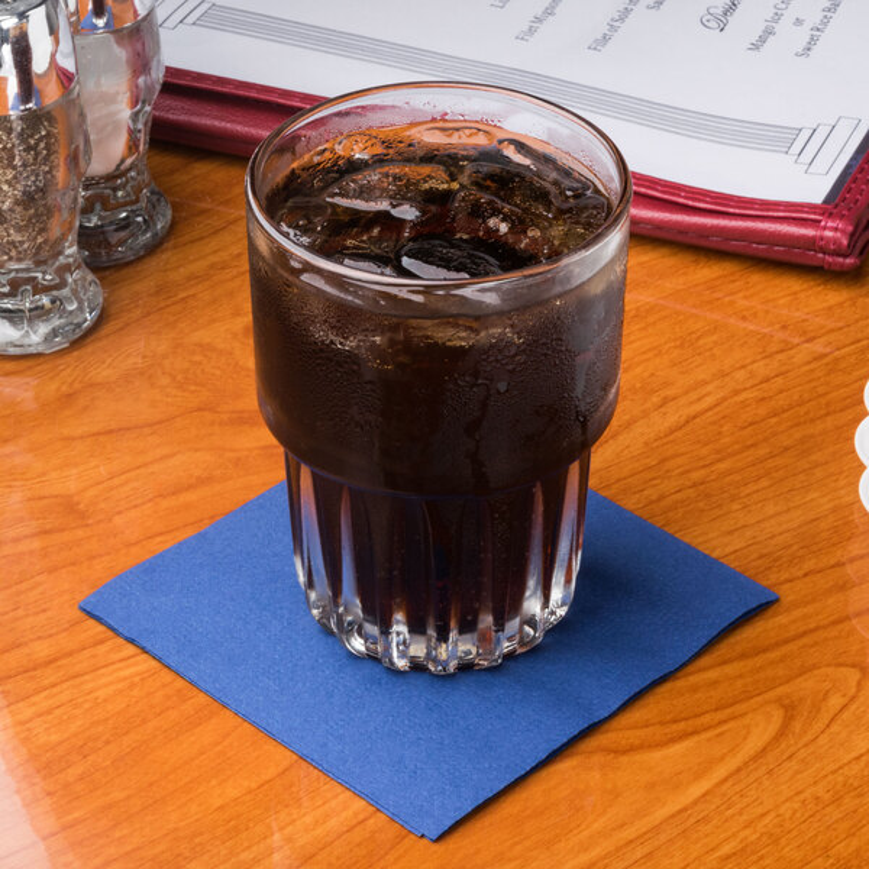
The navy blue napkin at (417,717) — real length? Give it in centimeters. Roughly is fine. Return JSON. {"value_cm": 17}
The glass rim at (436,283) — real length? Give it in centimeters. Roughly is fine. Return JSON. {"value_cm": 8}
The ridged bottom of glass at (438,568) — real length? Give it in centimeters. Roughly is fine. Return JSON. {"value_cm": 7}
